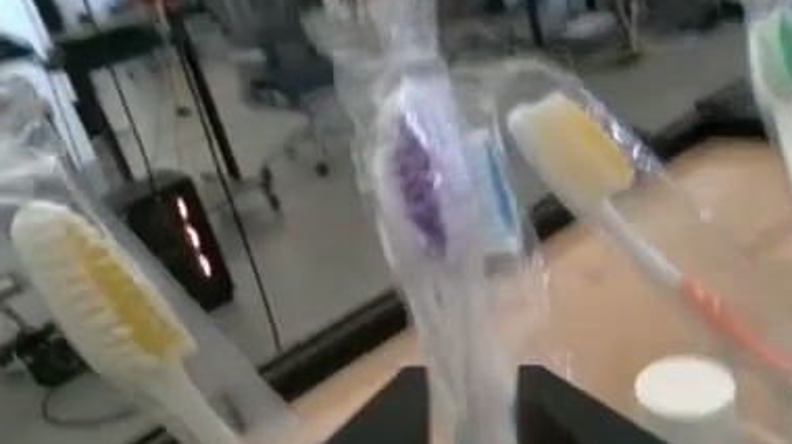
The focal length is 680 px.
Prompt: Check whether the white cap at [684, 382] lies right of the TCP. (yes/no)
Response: Yes.

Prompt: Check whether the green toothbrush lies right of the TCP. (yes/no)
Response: Yes.

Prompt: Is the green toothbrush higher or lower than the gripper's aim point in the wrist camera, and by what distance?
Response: Up by 2 inches.

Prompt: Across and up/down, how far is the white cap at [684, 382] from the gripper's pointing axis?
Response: Right by 2 inches, then down by 1 inch.

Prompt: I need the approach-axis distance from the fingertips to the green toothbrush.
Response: 5 inches.

